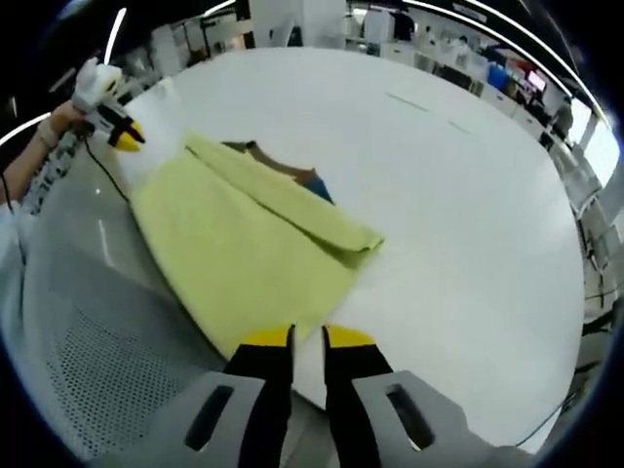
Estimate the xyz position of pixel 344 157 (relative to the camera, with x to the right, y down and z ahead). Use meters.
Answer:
(0.051, -0.108, 0.272)

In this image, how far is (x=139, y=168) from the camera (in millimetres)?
307

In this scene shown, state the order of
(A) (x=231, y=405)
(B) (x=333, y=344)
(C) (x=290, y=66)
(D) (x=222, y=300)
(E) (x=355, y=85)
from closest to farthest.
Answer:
(A) (x=231, y=405)
(B) (x=333, y=344)
(D) (x=222, y=300)
(E) (x=355, y=85)
(C) (x=290, y=66)

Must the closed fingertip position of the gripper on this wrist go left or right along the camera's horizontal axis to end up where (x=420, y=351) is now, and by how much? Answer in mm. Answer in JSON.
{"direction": "right", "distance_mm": 88}

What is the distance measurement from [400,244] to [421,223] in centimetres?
4.2

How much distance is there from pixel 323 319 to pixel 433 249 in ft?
0.452

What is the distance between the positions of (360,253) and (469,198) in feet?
0.660

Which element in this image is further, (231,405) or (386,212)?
(386,212)

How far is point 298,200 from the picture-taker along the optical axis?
22.6 cm

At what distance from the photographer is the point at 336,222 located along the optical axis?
0.682 ft

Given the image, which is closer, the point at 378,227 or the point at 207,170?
the point at 378,227

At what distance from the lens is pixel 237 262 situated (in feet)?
0.616

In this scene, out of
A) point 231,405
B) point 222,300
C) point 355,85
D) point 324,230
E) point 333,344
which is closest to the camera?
point 231,405

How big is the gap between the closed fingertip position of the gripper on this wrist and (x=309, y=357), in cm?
5.0

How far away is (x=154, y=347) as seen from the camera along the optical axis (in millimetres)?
146

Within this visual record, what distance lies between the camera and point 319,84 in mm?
449

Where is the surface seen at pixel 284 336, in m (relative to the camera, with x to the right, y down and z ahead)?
(-0.012, 0.049, 0.091)

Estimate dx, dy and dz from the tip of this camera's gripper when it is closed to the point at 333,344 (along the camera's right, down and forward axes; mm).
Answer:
(1, -4, -41)

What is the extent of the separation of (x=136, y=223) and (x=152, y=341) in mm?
178

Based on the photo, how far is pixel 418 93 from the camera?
0.447m

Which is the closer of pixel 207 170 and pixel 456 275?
pixel 456 275

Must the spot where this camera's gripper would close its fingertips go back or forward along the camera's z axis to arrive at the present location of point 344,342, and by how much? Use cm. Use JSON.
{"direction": "back", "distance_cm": 4.0}

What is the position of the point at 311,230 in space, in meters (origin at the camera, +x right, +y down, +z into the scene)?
(0.003, -0.004, 0.204)

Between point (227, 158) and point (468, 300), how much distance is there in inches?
14.15

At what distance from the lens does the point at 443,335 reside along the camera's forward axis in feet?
0.480

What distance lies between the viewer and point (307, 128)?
317 millimetres

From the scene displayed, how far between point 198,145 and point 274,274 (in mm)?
284
